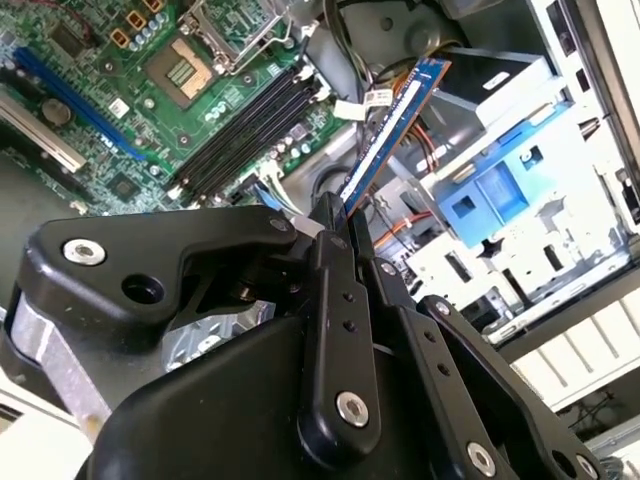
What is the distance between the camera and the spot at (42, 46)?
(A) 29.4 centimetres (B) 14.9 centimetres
A
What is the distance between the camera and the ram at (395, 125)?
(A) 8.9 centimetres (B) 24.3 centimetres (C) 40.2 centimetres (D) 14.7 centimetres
D
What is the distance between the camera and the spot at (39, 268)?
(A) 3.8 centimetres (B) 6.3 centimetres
B
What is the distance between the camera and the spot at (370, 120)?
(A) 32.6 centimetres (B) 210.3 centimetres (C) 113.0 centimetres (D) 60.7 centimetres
A
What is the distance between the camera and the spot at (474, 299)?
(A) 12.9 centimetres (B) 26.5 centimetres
B
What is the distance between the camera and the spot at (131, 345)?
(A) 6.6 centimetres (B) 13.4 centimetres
A
